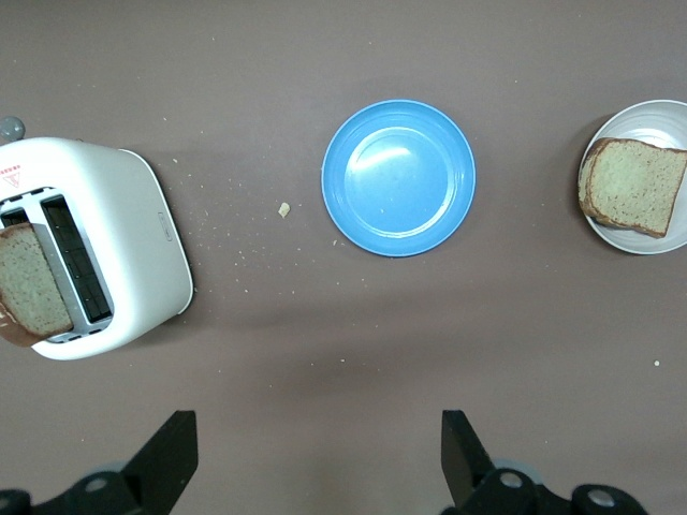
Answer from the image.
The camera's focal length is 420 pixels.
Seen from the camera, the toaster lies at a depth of 16 inches.
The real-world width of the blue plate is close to 8 inches.
